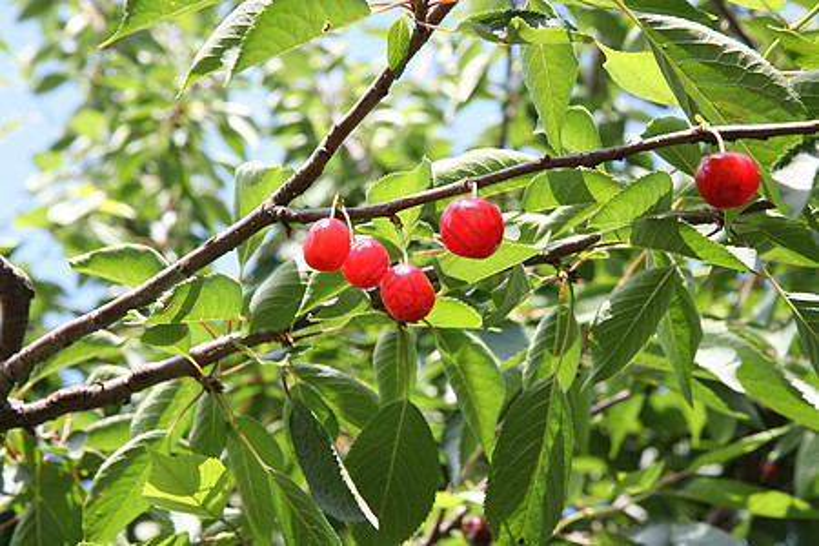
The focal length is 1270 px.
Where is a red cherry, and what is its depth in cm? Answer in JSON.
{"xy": [472, 228], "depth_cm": 41.1}
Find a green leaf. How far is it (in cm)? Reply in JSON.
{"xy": [723, 80], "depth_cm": 41.5}
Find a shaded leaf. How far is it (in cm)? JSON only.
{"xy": [474, 381], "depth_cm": 50.1}
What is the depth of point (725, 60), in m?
0.411
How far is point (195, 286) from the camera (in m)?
0.439
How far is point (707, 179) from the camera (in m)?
0.411
